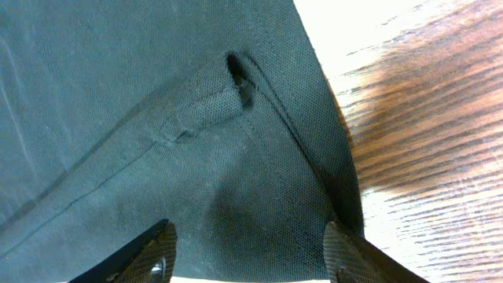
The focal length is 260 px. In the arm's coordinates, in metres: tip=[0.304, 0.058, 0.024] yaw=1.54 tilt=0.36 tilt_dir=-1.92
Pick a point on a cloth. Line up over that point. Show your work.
Cloth: pixel (170, 123)
Where the gripper would land: (272, 192)
Gap right in the picture ≈ -0.057 m
Gap up in the picture ≈ 0.029 m
Picture right, in the arm's axes = (cos(yaw), sin(yaw)) = (cos(1.54), sin(1.54)) = (0.031, 1.000)
Picture up, in the arm's axes = (-sin(yaw), cos(yaw)) = (-1.000, 0.031)
Move = gap right × picture right + gap up × picture up = -0.057 × (0.031, 1.000) + 0.029 × (-1.000, 0.031) = (-0.031, -0.056) m
Target = tip + move = (0.304, 0.058) + (-0.031, -0.056) = (0.273, 0.002) m
Distance to move = √((-0.031)² + (-0.056)²) = 0.064 m
Lined up to begin with (within 0.02 m)? 0.064 ≥ 0.02, so no
